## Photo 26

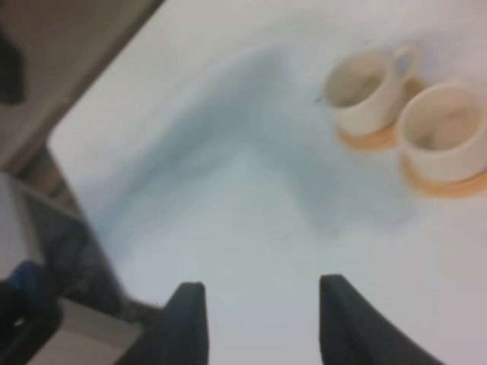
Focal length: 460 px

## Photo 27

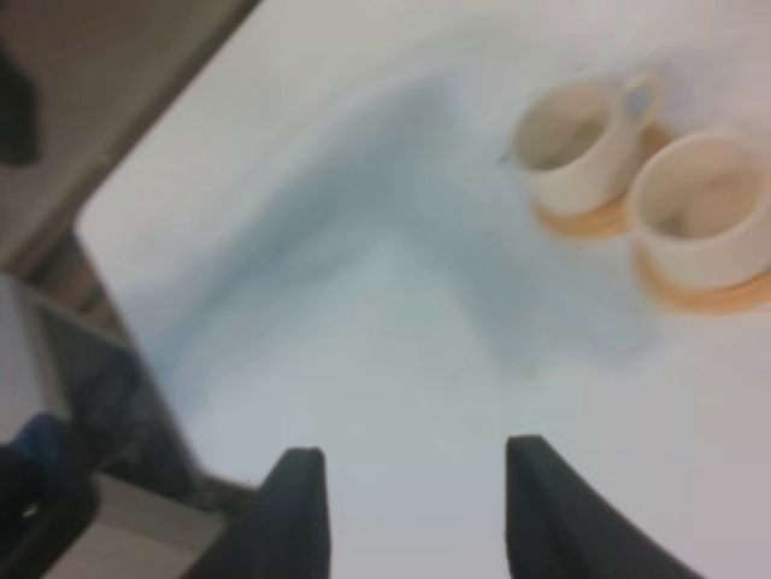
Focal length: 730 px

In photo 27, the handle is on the right.
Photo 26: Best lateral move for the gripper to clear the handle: left.
